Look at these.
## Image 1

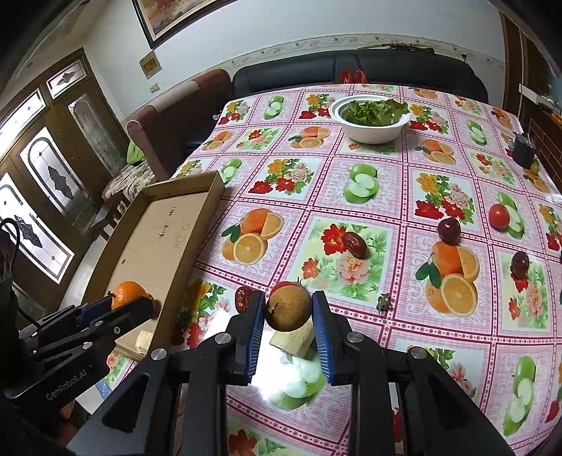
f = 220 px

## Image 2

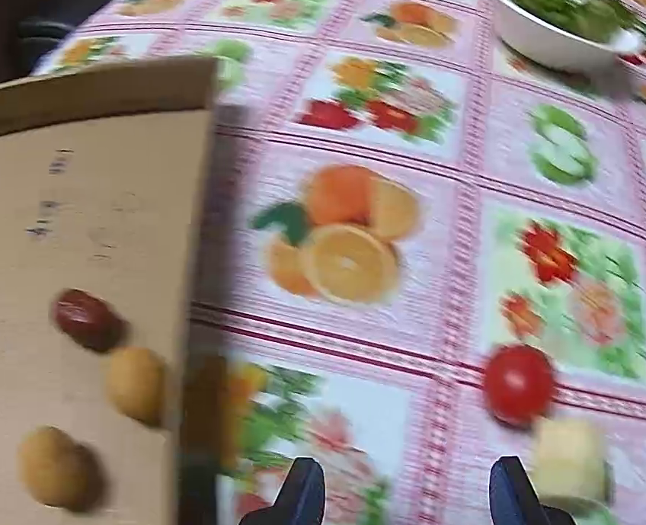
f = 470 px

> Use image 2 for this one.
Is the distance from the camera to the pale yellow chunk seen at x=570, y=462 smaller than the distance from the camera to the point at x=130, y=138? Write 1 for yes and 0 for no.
1
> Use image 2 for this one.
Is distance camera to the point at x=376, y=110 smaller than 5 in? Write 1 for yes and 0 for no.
0
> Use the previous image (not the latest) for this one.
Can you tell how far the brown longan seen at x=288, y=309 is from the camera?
4.1 in
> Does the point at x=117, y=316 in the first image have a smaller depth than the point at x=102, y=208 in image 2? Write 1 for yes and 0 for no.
1
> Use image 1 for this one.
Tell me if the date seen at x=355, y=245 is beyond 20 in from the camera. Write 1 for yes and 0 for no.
0
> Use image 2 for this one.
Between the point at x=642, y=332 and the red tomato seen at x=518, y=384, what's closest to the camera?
The red tomato seen at x=518, y=384
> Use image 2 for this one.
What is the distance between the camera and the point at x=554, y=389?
6.2 in
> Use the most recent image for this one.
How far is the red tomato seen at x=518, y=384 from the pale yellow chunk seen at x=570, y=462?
1.4 in
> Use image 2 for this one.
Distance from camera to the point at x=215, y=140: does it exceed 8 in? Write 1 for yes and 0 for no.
1
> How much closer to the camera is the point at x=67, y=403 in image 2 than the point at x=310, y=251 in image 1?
2.9 in
